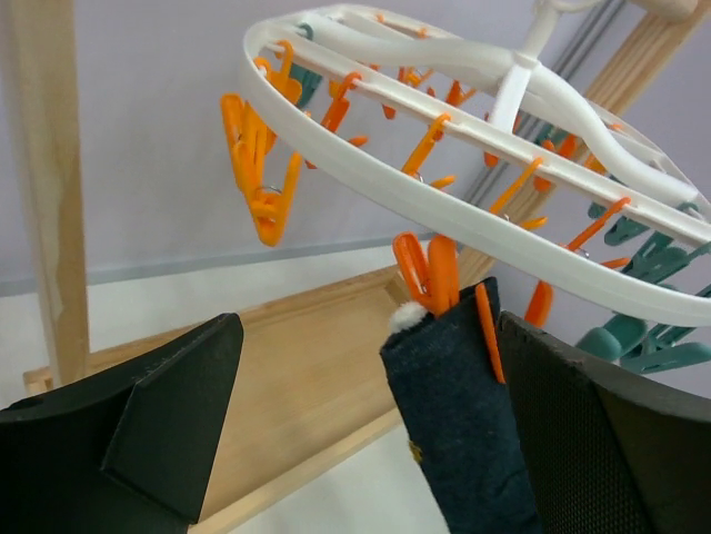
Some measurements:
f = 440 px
[request] Which is closer to where the photo was taken from, the spot at pixel (398, 293) or the spot at pixel (139, 183)?
[reply] the spot at pixel (139, 183)
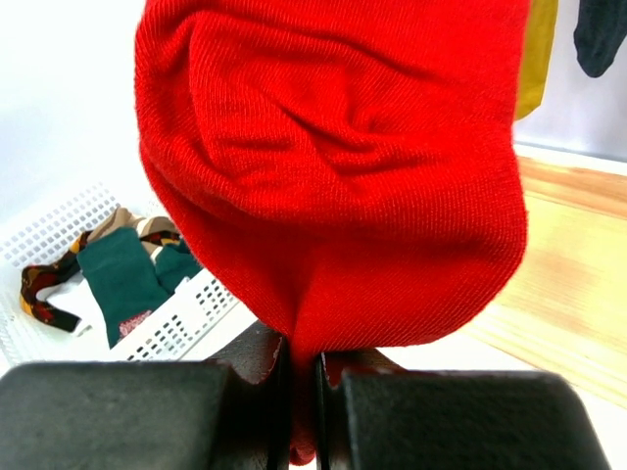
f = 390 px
[request] Which is closer to where the photo was taken from, the spot at pixel (285, 68) or the spot at pixel (526, 99)?
[reply] the spot at pixel (285, 68)
